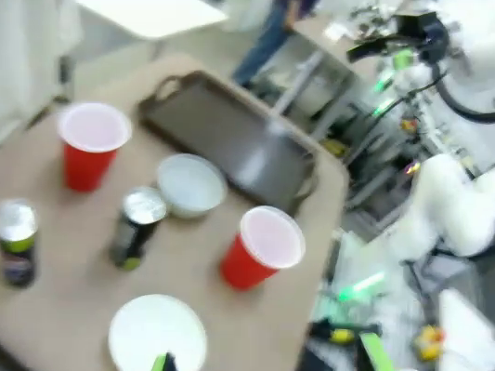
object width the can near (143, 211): 4.2 centimetres
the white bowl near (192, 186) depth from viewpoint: 57.4 centimetres
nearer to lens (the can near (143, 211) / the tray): The can
